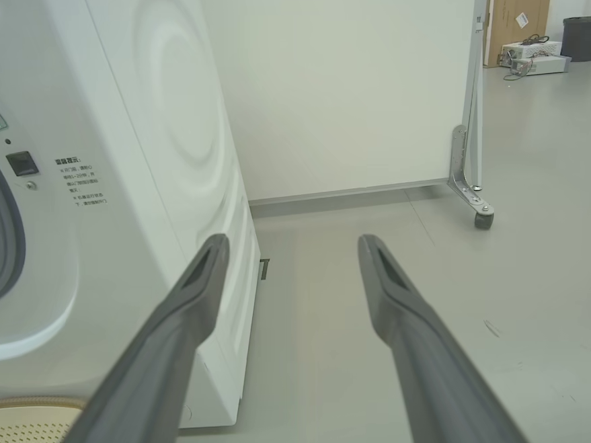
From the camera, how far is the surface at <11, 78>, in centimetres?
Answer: approximately 24.6 cm
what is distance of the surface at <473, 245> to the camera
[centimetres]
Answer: approximately 88.8 cm
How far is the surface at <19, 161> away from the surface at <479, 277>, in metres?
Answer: approximately 0.855 m
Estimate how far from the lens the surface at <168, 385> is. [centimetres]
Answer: approximately 6.2 cm
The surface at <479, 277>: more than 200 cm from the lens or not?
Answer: no
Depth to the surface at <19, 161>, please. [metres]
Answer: approximately 0.297 m
